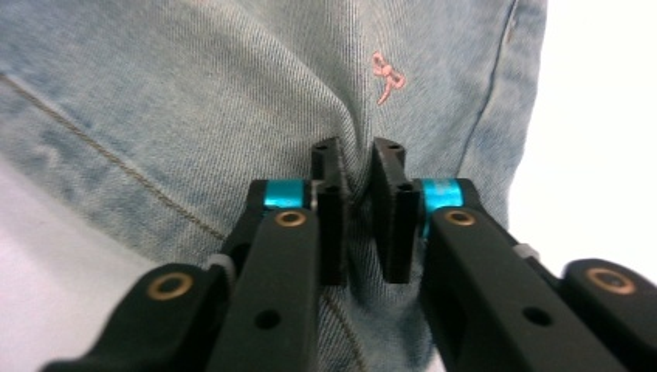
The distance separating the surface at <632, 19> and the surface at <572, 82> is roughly 8.0 centimetres.
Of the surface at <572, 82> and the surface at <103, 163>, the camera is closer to the surface at <103, 163>.
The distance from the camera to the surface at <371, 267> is 10.1 centimetres.
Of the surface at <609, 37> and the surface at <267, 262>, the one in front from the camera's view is the surface at <267, 262>.
